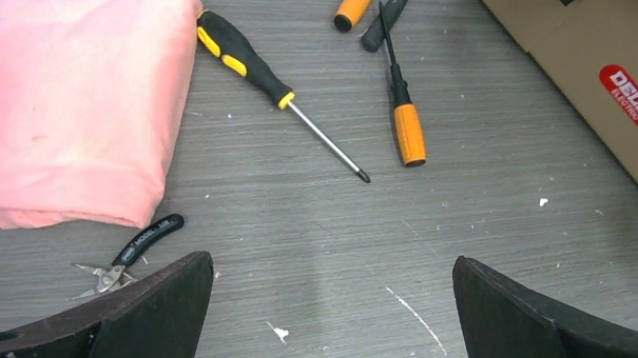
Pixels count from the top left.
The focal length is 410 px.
**Question:** Which sideways error, left or right from the camera's view, does the dark tool handle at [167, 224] have when the gripper is the reference?
**Answer:** Left

**Question:** Suppose the dark tool handle is slid to the right in the camera's view while the gripper stays still. Relative to the gripper, is the dark tool handle moving toward it or away from it?
**Answer:** Toward it

**Question:** With x counting up from the image's left edge, would assigning the thin screwdriver at [356, 0]'s x to the yellow-black screwdriver at [226, 42] by mistake give an x that is too small or too large?
**Answer:** Too large

**Question:** Suppose a tracker confused the two and placed the yellow-black screwdriver at [226, 42] at the thin screwdriver at [356, 0]'s location. In the image, is its error toward the left or right?
**Answer:** Right

